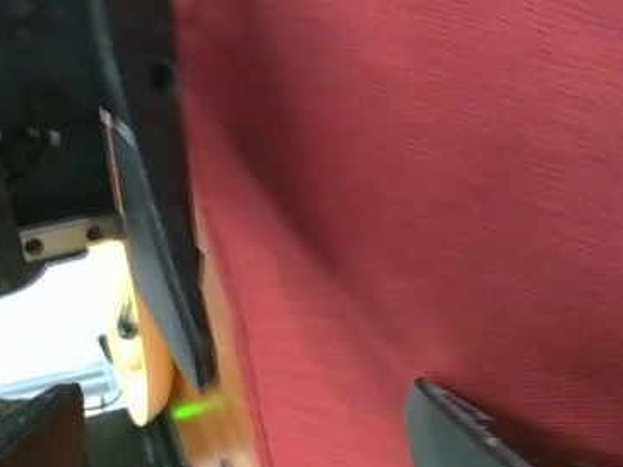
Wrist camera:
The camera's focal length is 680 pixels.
Q1. If I'm looking through this camera, how far away is the spot at pixel (96, 380)? In m, please. Return JSON.
A1. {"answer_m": 0.844}

Q2. depth of the spot at pixel (423, 332)
In m, please. Return JSON.
A2. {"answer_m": 0.160}

Q3. What's the camera's distance to the spot at pixel (72, 416)? In m, please. Return JSON.
A3. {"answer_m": 0.132}

Q4. How far is the spot at pixel (601, 435) from me, looking through this camera? In m, please. Return JSON.
A4. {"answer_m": 0.115}

